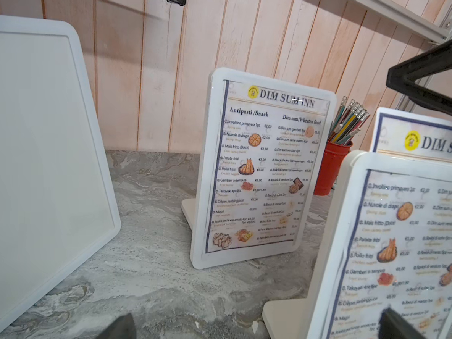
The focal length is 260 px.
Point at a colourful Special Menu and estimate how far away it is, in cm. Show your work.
Position in the image: (271, 139)
Edges: (259, 246), (278, 90)
Size in pixels = √((278 - 259)² + (246 - 90)²) = 157 px
Physical size ≈ 18.4 cm
Distance from the camera = focal length × physical size / size in pixels = 260 × 18.4 / 157 = 30.5 cm
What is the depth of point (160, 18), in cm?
43.6
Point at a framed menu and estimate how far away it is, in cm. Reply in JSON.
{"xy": [414, 212], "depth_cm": 18.6}
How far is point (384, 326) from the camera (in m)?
0.089
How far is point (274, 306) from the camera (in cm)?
29.8
